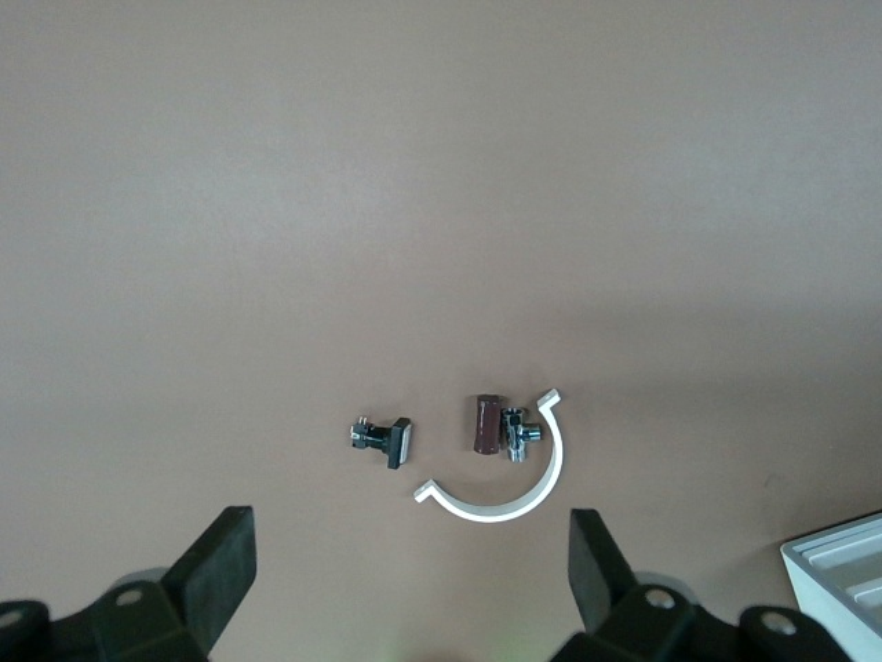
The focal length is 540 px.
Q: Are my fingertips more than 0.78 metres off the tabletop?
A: nope
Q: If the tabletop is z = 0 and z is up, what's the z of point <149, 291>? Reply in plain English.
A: It's 0.000 metres up.
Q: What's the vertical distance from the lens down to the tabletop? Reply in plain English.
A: It's 0.580 metres up.
